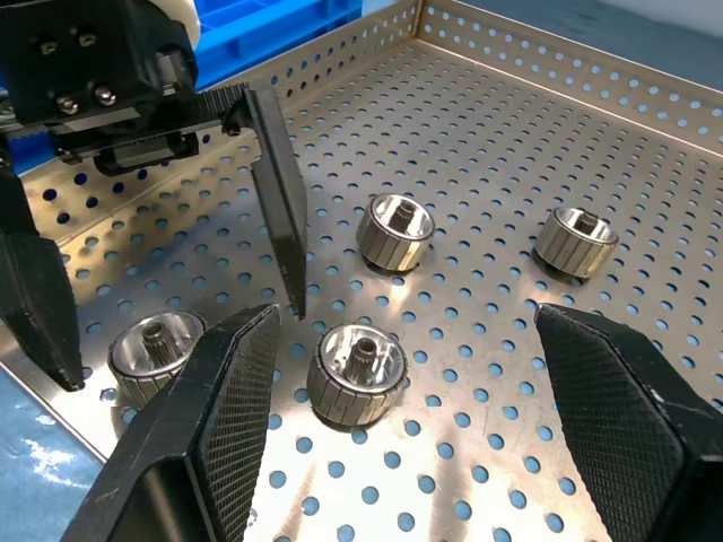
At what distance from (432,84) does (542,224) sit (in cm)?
16.2

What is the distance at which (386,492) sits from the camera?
0.16 meters

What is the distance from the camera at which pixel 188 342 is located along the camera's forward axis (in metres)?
0.17

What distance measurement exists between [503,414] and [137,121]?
0.571ft

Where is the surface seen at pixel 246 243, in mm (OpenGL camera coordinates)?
(-56, 15, -229)

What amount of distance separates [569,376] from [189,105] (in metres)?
0.14

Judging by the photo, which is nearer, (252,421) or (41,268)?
(252,421)

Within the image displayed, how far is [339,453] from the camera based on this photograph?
165 millimetres

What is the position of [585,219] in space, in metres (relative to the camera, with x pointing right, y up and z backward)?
(0.118, 0.027, -0.227)

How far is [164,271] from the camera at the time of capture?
0.21 metres

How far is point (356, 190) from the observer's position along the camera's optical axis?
0.858ft

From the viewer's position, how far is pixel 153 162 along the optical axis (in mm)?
168

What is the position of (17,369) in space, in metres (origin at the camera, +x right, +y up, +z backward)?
(-0.127, -0.037, -0.166)

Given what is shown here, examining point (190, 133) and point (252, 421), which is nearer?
point (252, 421)

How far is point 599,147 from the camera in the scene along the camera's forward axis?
0.32 m

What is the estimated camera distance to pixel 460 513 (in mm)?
157

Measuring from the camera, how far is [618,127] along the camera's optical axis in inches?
13.32

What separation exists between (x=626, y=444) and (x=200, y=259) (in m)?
0.19

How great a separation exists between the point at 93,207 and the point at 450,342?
18.8 centimetres

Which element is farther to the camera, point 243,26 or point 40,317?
point 243,26

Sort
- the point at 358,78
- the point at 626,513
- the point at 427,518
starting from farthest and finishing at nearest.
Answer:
1. the point at 358,78
2. the point at 427,518
3. the point at 626,513

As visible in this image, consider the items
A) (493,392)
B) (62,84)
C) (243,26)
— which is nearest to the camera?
(62,84)

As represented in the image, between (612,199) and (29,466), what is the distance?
319 millimetres
